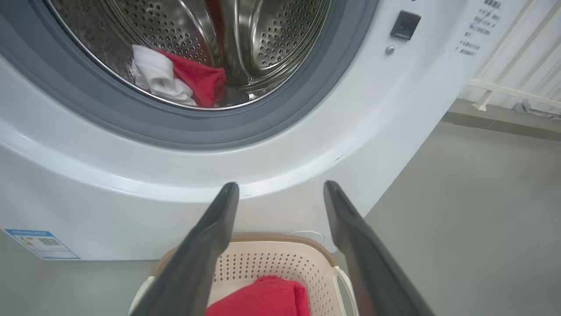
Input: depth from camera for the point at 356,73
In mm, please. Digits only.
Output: 217
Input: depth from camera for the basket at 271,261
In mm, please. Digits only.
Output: 411
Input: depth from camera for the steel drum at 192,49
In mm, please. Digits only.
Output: 473
